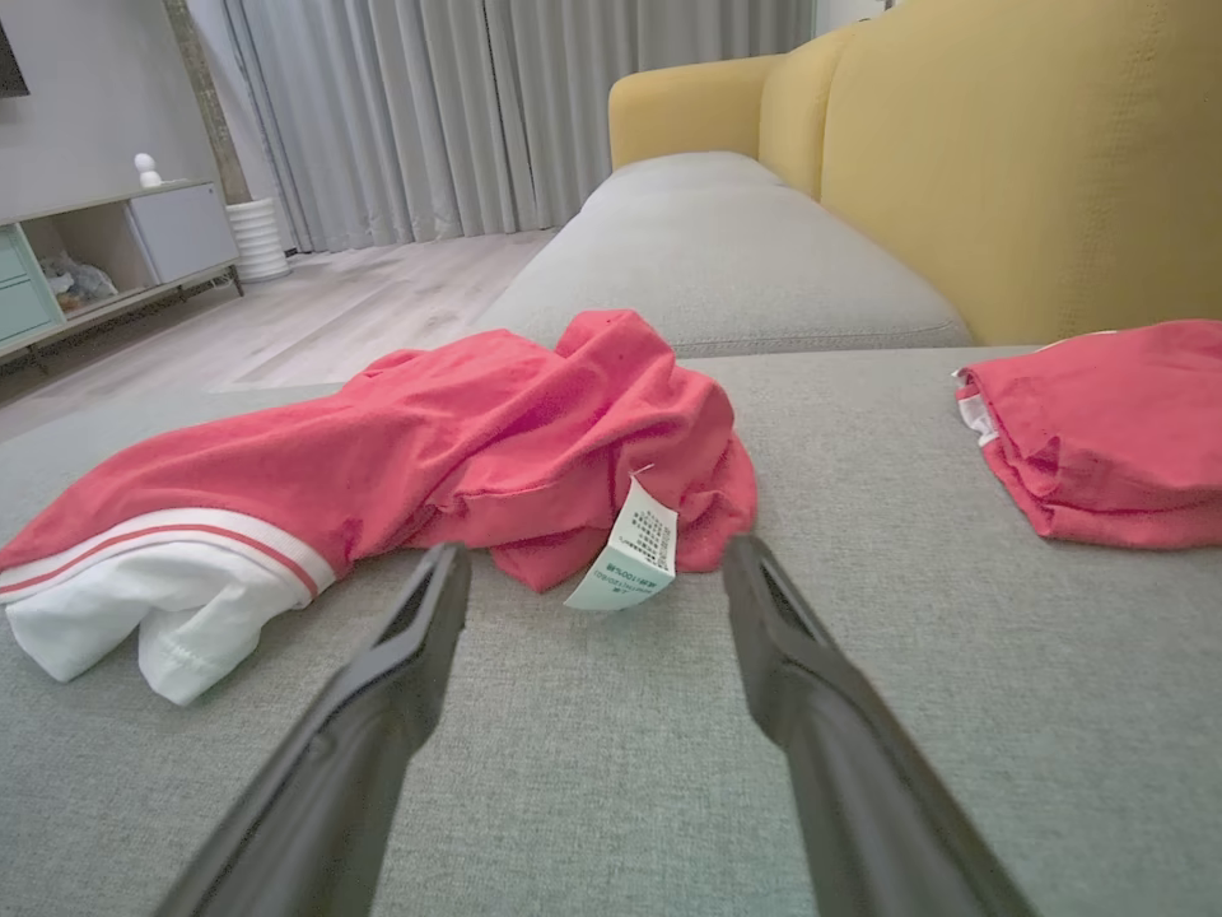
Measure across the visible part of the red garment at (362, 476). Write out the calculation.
Actual size ≈ 30.1 cm
Endpoints: (39, 516), (732, 431)
Size in pixels = √((732 - 39)² + (516 - 431)²) = 698 px
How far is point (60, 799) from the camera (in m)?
0.204
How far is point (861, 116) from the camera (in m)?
1.130
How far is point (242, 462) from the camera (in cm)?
25.1
